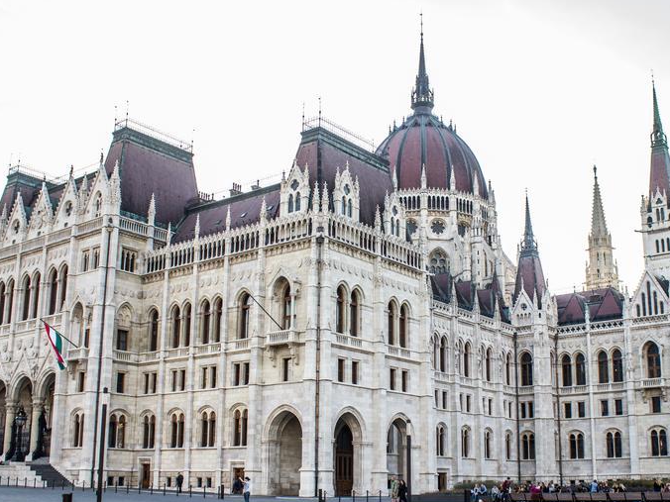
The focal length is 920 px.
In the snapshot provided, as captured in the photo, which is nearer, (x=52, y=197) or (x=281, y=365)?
(x=281, y=365)

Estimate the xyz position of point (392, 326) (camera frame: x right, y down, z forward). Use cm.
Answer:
(387, 503, 6126)

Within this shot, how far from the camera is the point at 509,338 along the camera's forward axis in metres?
77.9

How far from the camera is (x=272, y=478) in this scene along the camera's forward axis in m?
55.7

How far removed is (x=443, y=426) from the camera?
68.0 m

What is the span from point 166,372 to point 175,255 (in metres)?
8.23

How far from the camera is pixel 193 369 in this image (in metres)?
61.0

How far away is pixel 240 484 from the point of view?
55.5 metres

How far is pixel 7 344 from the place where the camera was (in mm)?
69735

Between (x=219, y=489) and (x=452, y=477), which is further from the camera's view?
(x=452, y=477)

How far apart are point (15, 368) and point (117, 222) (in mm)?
13807

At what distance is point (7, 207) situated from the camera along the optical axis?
254 ft

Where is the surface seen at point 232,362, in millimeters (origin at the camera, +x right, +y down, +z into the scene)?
(-6531, 7146, 58929)

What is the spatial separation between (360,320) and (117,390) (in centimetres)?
1776

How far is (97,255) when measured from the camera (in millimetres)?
64858

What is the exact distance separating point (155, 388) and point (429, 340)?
62.6 ft

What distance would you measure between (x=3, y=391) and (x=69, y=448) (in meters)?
11.6

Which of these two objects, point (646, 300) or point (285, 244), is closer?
point (285, 244)

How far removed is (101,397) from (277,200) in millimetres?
17436

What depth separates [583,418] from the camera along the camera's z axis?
2990 inches

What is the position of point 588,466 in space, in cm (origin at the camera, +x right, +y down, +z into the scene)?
(2081, 1776, 7457)
